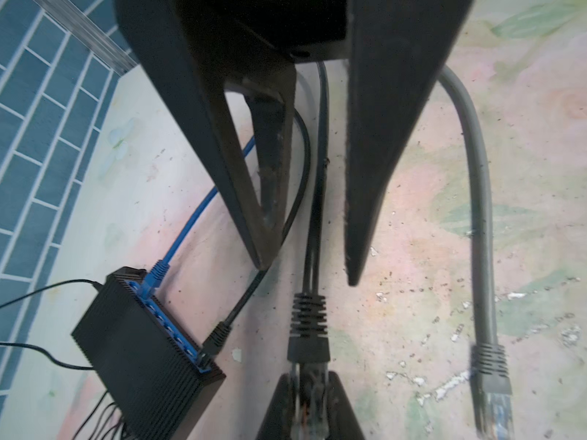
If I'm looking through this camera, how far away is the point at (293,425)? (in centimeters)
Around 7.1 centimeters.

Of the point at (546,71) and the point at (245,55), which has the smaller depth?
The point at (245,55).

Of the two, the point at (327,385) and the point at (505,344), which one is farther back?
The point at (505,344).

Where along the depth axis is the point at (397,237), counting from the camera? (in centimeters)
Around 17.6 centimeters.

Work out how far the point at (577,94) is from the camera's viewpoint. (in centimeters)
Around 15.7 centimeters.

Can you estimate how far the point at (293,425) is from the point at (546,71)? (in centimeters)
Around 25.5 centimeters.

